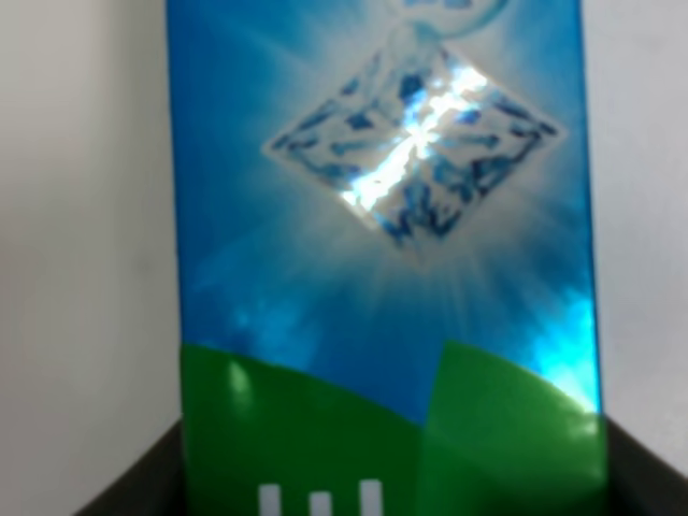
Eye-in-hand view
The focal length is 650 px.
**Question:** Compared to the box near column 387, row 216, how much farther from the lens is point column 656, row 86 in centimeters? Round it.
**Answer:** Approximately 4 cm.

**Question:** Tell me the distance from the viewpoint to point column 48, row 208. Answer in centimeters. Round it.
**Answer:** Approximately 11 cm.

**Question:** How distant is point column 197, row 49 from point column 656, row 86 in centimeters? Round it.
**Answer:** Approximately 8 cm.

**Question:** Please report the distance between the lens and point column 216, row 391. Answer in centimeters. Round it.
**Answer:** Approximately 8 cm.

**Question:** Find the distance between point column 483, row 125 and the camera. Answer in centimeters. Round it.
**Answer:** Approximately 8 cm.

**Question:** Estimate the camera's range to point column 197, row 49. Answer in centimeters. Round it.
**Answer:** Approximately 8 cm.

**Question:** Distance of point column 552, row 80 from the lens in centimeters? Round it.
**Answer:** Approximately 8 cm.

